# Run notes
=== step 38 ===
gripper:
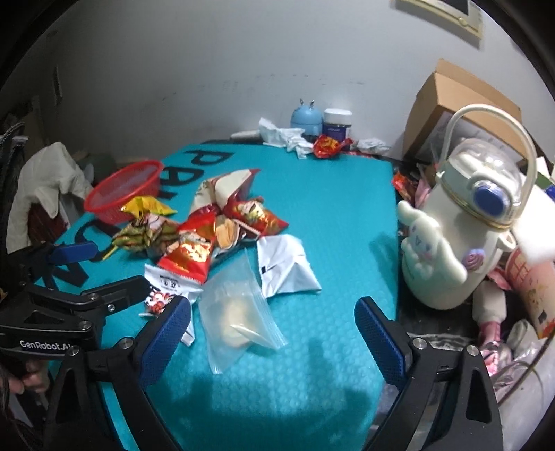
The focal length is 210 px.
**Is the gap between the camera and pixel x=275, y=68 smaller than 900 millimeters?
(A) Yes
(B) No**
A

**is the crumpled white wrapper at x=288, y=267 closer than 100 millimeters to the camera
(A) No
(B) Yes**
A

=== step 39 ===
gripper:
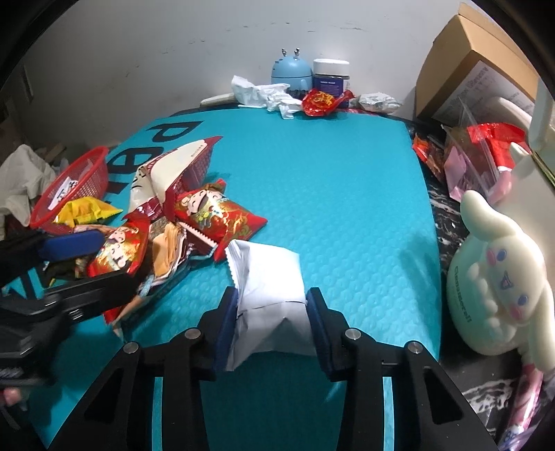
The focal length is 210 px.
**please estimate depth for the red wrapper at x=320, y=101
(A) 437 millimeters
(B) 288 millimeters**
B

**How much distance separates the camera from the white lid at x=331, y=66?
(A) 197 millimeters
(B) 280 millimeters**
B

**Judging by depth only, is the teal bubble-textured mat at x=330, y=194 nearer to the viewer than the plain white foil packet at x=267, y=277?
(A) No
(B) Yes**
A

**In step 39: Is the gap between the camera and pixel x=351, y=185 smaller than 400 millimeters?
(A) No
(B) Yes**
B

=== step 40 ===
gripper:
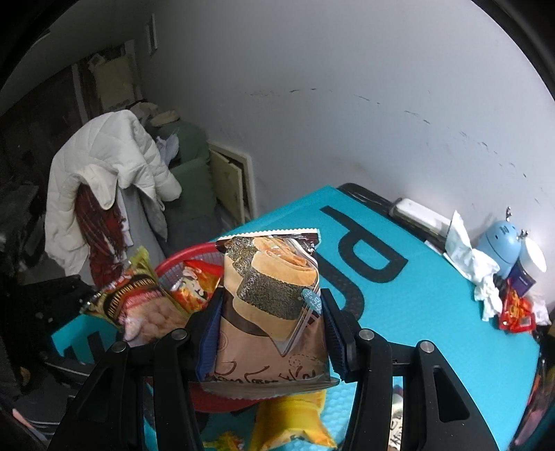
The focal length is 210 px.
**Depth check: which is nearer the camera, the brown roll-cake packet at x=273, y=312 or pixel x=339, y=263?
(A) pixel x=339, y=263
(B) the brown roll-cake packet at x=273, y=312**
B

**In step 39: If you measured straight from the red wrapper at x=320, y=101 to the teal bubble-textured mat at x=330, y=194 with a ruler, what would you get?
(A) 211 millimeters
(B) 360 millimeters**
A

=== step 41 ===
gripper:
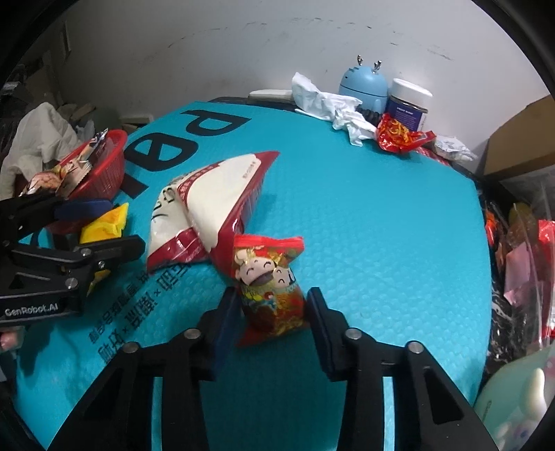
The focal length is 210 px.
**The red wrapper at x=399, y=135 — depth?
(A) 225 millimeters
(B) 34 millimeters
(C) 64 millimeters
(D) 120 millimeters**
A

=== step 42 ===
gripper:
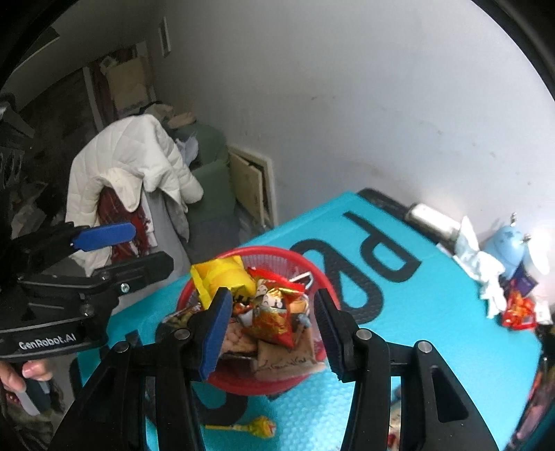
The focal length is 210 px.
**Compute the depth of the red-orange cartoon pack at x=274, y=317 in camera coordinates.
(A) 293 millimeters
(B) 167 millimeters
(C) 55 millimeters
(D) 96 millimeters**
B

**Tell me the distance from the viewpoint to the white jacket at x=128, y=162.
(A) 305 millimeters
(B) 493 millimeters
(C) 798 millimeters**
B

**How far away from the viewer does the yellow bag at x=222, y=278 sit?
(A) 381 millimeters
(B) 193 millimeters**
B

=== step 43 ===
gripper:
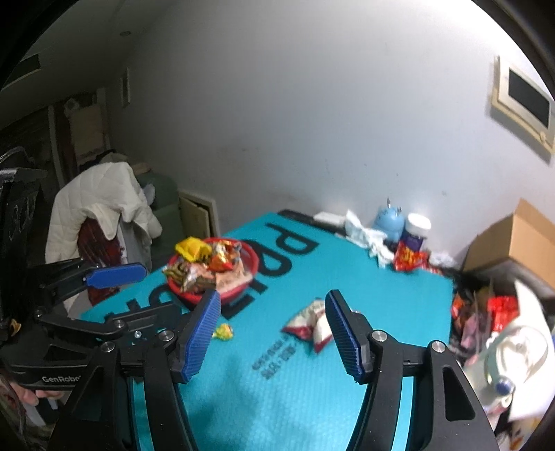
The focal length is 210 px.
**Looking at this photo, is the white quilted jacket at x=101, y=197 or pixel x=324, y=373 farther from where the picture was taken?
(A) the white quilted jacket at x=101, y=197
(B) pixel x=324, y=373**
A

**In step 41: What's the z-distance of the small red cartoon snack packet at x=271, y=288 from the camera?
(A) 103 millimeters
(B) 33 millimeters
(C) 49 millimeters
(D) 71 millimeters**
A

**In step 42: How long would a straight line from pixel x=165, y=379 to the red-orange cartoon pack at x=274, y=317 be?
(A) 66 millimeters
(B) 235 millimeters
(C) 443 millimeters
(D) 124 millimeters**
D

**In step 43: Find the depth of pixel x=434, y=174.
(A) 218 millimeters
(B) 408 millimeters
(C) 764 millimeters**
B

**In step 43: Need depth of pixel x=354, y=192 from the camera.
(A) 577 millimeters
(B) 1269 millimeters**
A

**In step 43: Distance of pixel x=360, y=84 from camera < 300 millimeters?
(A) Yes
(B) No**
B

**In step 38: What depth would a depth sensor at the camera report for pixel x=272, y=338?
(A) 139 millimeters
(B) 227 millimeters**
A

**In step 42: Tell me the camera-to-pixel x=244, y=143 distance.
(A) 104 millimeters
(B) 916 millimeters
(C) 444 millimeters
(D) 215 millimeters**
B

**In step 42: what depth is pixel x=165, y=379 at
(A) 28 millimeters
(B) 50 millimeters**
B

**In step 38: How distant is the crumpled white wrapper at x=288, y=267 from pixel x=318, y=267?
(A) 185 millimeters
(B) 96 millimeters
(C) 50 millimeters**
C

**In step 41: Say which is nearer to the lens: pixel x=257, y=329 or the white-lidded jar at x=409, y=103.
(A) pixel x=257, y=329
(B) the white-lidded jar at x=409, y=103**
A

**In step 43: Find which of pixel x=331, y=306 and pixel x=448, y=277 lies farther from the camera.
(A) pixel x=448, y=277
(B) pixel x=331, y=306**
A

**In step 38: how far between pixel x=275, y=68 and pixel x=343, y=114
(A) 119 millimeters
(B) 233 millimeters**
B

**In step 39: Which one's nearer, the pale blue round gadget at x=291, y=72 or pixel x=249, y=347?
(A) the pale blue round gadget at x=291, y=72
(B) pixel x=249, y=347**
B

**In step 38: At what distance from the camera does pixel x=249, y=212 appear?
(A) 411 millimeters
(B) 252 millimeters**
B

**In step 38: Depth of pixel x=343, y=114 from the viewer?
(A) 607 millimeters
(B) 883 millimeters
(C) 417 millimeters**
C

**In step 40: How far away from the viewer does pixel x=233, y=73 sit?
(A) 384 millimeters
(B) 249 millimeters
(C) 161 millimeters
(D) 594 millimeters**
D

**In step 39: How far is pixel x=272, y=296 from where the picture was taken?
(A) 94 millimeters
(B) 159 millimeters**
A

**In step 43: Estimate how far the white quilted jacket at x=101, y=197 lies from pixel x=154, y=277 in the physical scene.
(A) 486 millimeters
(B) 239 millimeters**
A

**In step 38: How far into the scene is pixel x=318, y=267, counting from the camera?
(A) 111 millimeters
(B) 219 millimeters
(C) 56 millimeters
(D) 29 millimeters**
B

